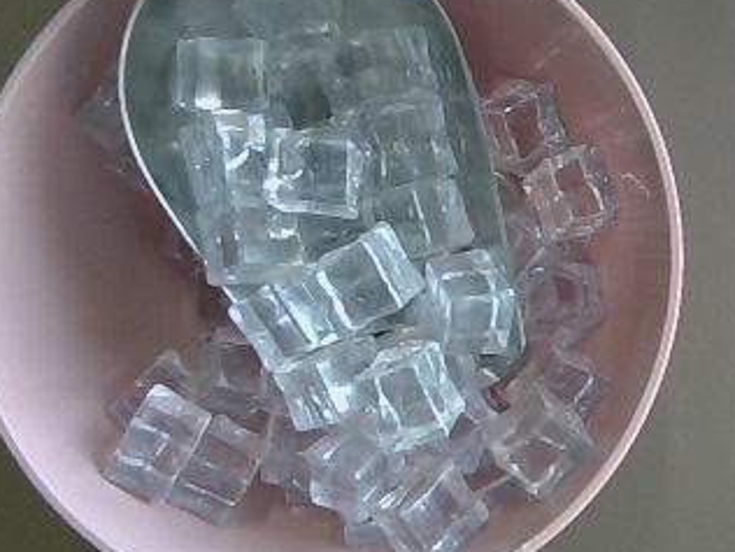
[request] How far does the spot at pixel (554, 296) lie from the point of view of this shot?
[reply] approx. 34.2 cm
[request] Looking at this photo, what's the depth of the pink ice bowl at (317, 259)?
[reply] approx. 31.1 cm
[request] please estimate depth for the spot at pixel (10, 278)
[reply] approx. 32.6 cm
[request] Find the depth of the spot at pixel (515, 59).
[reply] approx. 33.9 cm
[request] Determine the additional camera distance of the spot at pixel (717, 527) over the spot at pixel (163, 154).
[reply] approx. 5.6 cm
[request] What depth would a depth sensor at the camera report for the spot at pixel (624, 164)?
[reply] approx. 31.6 cm
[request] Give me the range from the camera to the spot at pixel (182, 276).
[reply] approx. 38.7 cm
